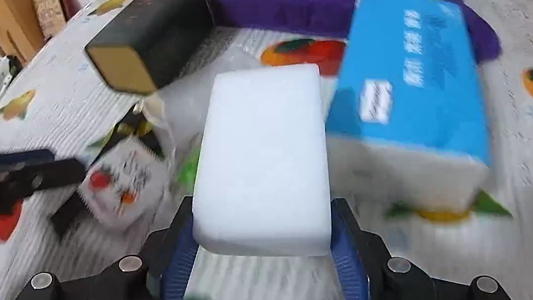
[request] Determine which object is narrower in real life: the white sponge block at column 262, row 198 or the blue tissue pack at column 405, row 125.
[reply] the white sponge block
[request] To bring the white sponge block at column 262, row 198 to the blue tissue pack at column 405, row 125, should the robot move it toward the left or the right side of the image?
[reply] right
[request] Compared to the white sponge block at column 262, row 198, which way vertically is the blue tissue pack at column 405, row 125 in the image, down or up?
[reply] up
